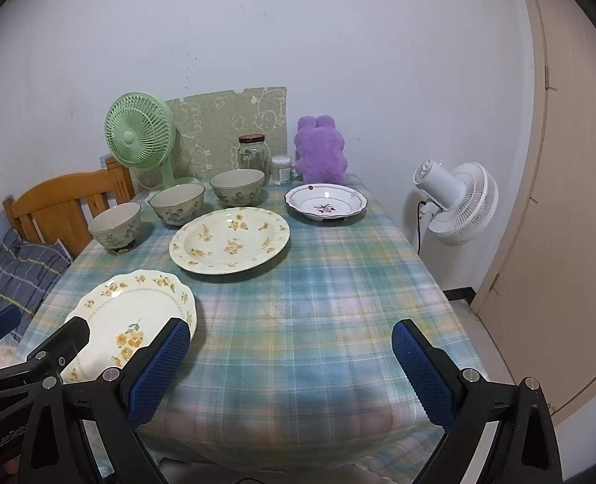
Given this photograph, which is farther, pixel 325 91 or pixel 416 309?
pixel 325 91

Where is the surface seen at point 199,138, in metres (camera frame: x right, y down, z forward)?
(-0.306, -0.328, 0.705)

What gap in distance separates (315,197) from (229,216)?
0.712 feet

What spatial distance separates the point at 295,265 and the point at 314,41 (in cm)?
65.0

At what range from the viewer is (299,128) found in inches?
27.44

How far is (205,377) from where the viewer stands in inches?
9.12

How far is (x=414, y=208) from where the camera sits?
0.897m

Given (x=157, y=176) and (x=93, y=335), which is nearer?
(x=93, y=335)

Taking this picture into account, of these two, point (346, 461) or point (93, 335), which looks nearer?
point (346, 461)

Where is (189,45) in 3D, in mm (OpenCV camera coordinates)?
(-316, -594, 531)

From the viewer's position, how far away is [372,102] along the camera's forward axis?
679 mm

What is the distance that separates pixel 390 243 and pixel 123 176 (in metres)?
0.837

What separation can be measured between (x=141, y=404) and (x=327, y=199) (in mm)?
569

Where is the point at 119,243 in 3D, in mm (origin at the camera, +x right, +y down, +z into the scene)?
(-344, -1, 400)

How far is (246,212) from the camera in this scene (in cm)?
48.8

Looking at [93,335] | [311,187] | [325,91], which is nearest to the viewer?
[93,335]

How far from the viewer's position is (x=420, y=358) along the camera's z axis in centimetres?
8.1

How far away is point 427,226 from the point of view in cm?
74.7

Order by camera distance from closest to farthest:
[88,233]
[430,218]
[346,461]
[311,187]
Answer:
[346,461] < [311,187] < [430,218] < [88,233]

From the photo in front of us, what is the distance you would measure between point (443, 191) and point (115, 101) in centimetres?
92.7

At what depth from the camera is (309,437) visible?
0.596 ft

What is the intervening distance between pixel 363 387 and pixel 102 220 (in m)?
0.567

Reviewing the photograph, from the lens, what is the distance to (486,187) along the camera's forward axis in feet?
1.825
